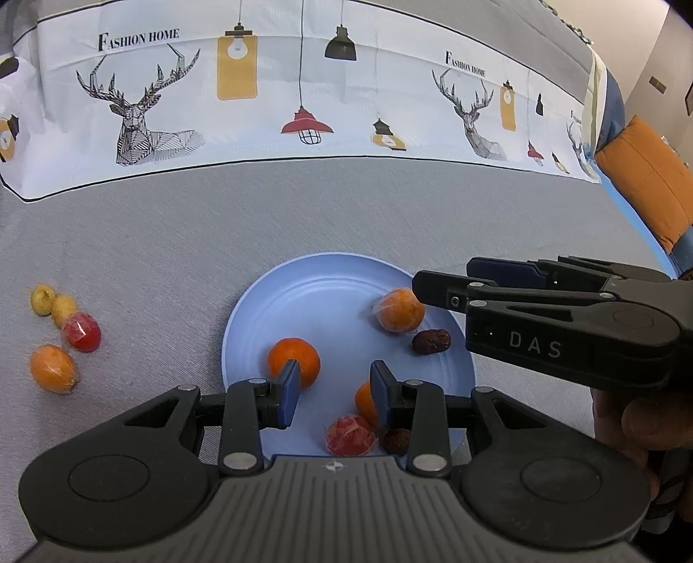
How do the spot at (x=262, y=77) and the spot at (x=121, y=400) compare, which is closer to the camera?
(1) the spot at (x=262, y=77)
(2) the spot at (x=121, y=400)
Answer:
(2)
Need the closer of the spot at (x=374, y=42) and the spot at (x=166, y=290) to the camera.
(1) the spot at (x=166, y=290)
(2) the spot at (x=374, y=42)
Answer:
(1)
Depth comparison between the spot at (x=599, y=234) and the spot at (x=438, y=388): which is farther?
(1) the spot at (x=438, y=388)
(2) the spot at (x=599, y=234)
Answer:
(2)
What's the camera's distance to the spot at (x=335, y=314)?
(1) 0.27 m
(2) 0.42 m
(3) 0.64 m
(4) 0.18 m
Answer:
(1)
